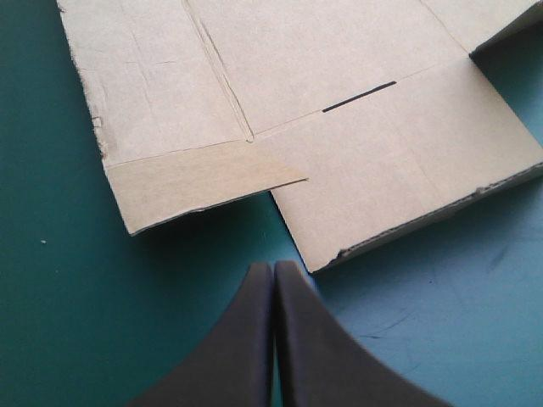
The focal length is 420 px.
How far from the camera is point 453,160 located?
0.926 ft

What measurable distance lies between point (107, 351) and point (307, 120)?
19.6 cm

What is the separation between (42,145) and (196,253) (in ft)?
0.475

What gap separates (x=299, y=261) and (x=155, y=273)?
0.090 metres

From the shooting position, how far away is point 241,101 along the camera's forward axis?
312 mm

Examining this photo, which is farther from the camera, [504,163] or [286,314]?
[504,163]

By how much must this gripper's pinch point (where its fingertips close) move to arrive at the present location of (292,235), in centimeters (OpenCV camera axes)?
(1.4, 0.2, 14.8)

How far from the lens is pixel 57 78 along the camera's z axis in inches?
13.10

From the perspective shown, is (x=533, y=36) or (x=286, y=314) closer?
(x=286, y=314)

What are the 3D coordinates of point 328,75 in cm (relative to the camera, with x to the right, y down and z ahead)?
(4.6, -8.1, 31.7)

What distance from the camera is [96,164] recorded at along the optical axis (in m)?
0.300

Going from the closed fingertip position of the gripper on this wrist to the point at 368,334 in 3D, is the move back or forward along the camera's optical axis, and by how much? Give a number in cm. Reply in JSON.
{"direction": "forward", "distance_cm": 12.3}

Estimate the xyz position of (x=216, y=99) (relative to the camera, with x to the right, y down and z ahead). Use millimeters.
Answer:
(-38, -62, 314)

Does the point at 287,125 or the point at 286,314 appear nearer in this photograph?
the point at 286,314

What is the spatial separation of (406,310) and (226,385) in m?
0.208

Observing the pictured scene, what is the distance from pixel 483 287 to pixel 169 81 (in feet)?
0.843

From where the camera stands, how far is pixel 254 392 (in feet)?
0.201

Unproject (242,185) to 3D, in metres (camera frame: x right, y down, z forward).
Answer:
(-0.015, 0.002, 0.242)

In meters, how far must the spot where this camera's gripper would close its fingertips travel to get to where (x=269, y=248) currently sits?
0.147

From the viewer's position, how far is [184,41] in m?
0.340

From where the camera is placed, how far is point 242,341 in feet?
0.254

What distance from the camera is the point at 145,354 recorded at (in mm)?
246

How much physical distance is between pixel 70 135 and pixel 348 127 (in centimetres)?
20.2

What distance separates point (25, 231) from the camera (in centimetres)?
28.2

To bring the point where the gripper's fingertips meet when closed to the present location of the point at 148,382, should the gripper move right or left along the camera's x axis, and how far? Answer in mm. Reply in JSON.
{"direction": "left", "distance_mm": 69}
